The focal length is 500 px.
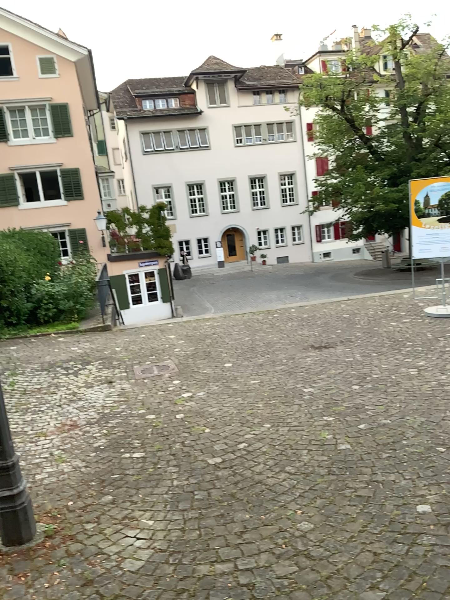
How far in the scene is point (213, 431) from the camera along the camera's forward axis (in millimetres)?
4320

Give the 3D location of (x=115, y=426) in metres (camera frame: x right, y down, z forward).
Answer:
(-1.05, 1.21, 4.72)

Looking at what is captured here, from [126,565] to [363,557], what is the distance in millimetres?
1191

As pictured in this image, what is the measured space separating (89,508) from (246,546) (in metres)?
1.12

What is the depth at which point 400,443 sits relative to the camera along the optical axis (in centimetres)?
364

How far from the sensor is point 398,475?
317 centimetres

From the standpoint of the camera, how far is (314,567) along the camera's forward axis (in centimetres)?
242

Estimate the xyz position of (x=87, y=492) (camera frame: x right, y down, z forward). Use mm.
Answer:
(-953, 1329, 3430)

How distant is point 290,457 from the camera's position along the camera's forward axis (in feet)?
12.0

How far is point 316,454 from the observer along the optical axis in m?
3.64

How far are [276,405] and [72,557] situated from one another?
8.26ft

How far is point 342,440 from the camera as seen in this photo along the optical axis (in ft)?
12.5

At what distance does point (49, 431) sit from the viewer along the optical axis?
15.7ft

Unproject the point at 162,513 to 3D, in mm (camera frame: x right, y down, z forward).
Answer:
(-391, 1309, 3047)

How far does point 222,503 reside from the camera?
309 centimetres
